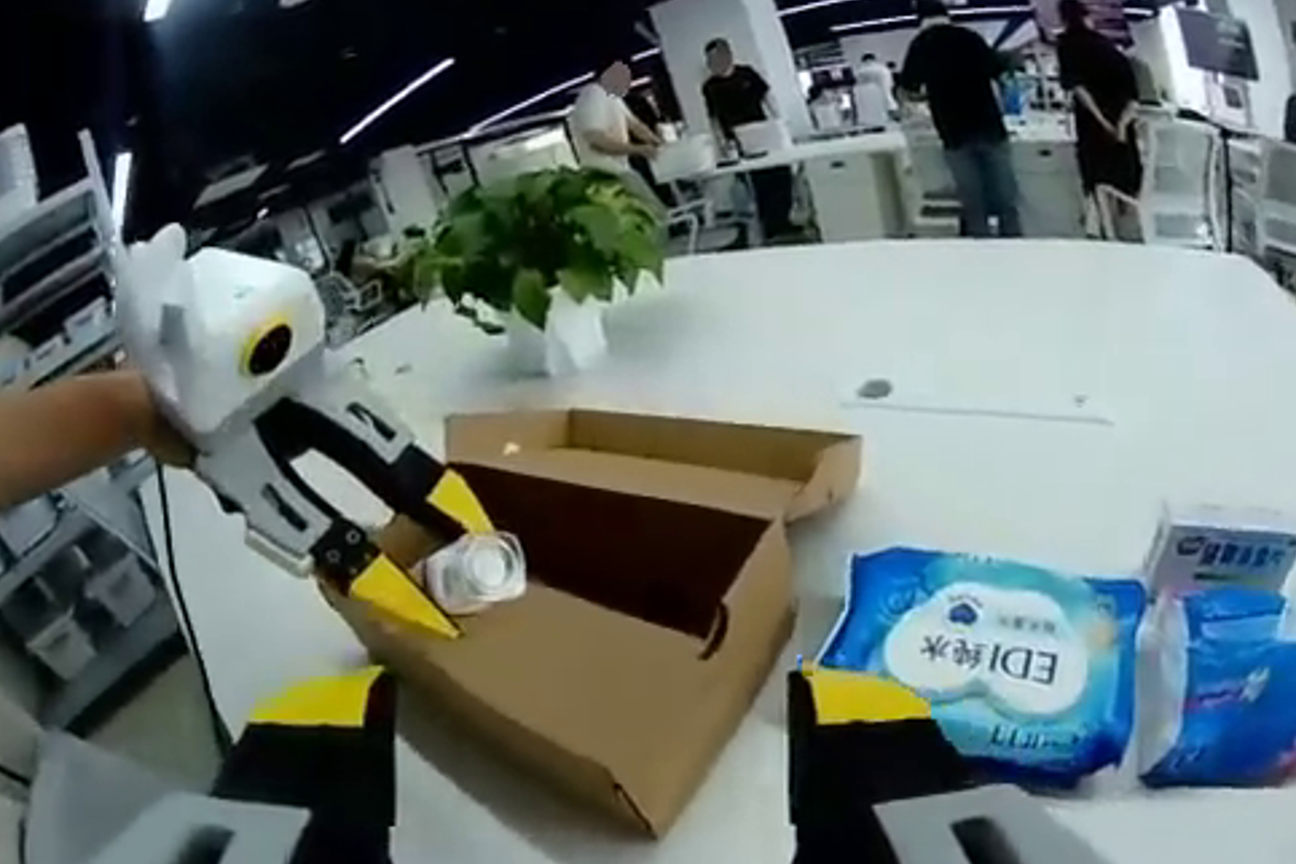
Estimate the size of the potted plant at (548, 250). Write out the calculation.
Physical span ≈ 27.5 cm
Opposite edges: (493, 332), (602, 172)
Span in the image = √((602 - 493)² + (332 - 172)²) = 194 px
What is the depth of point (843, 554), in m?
0.35
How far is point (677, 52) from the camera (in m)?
4.64
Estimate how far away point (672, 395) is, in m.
0.64
